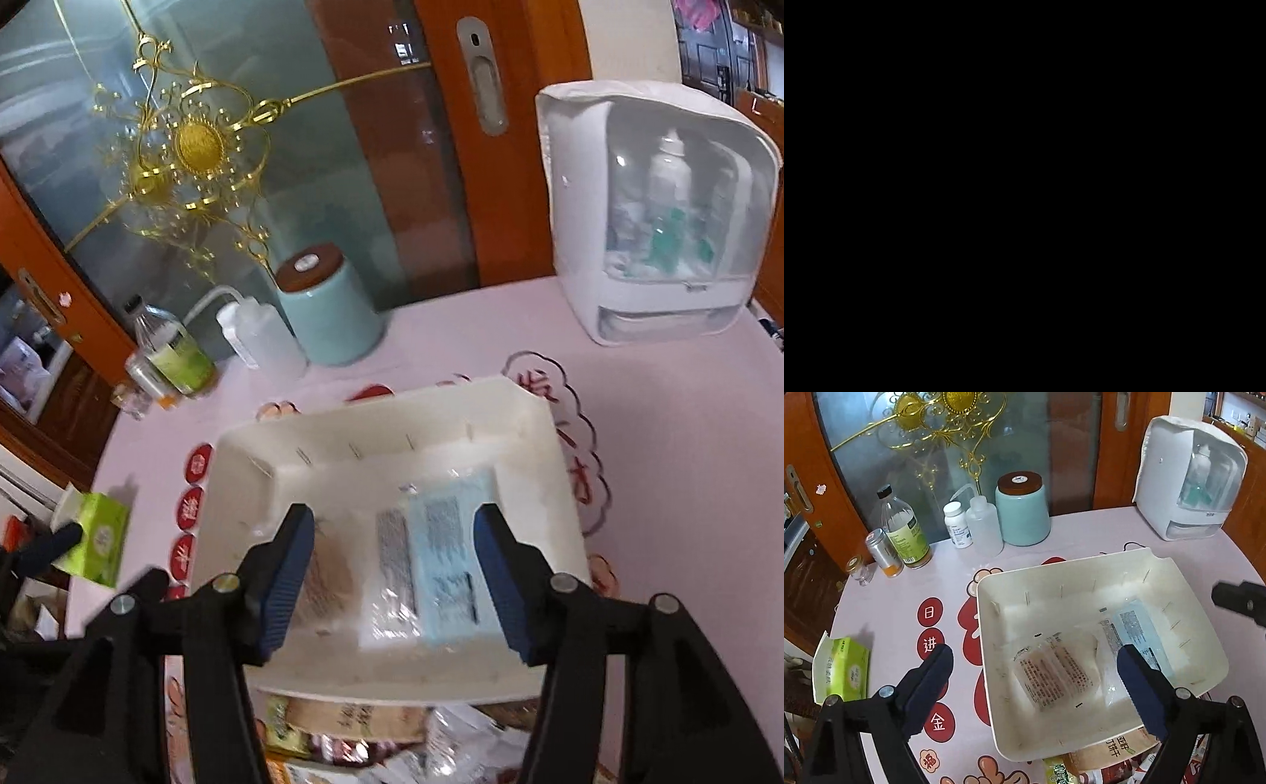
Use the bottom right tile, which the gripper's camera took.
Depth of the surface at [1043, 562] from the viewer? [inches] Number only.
17.0
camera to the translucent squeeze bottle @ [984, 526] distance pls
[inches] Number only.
15.5
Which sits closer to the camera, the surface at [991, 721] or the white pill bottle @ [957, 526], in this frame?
surface at [991, 721]
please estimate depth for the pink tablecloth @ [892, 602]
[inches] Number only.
15.9
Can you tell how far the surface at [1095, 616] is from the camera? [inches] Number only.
12.4
